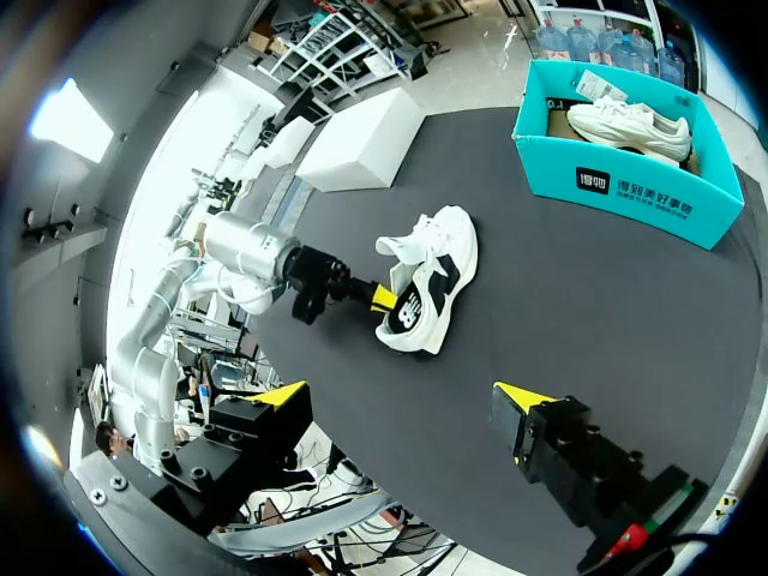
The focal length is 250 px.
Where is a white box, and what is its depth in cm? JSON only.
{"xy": [358, 153], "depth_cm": 55.2}
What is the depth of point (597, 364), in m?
0.288
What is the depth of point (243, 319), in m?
1.204
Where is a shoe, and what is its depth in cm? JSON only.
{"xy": [436, 255], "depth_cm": 42.2}
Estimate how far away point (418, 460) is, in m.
0.413
